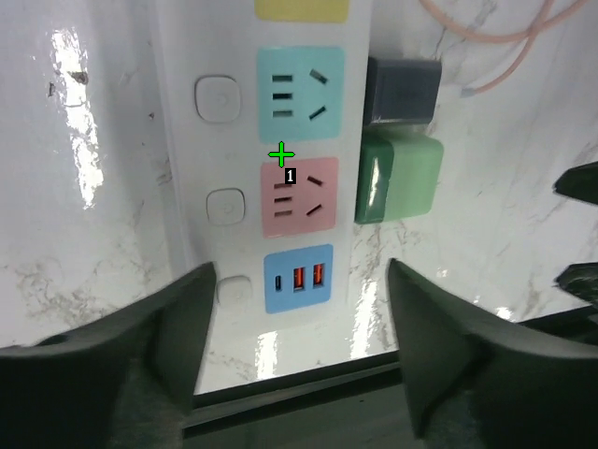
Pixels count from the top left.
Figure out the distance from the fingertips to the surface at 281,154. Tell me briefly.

The surface at 281,154 is 1.9 in away.

